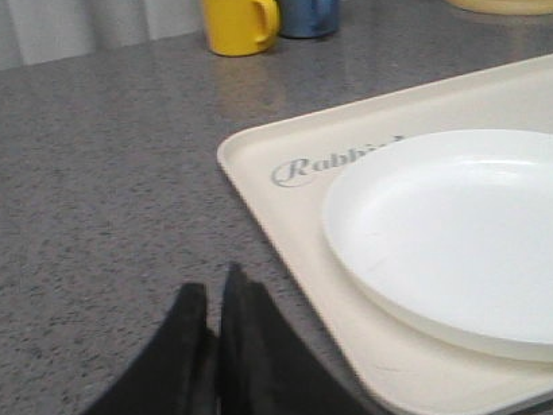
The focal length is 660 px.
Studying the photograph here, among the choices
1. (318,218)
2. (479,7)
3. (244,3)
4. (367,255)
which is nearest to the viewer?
(367,255)

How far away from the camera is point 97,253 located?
37.8cm

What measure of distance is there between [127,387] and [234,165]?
0.37 m

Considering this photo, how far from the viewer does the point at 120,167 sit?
464 millimetres

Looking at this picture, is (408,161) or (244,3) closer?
(408,161)

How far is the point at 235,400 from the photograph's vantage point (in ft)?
0.31

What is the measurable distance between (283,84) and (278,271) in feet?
0.83

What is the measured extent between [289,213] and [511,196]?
0.415 feet

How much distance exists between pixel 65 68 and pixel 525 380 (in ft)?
1.73

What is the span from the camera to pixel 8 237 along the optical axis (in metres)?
0.40

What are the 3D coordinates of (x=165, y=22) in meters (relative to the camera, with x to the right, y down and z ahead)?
(-0.118, -0.198, 0.692)

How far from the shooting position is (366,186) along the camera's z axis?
0.40 meters

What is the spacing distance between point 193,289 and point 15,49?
0.62m

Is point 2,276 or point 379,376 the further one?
point 2,276

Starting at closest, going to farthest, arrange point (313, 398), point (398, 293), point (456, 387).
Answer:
point (313, 398)
point (456, 387)
point (398, 293)

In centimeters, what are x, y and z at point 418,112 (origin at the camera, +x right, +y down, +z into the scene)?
(10.4, -7.0, 49.3)

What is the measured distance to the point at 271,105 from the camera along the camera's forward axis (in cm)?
52.9

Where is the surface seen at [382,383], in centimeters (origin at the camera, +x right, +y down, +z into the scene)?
(4.2, 7.1, 27.5)

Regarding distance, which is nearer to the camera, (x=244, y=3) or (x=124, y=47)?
(x=244, y=3)

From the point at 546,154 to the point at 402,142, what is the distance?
0.277 ft

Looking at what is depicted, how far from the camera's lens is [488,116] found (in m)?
0.48

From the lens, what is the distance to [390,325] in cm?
31.3

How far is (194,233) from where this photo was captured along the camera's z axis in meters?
0.39
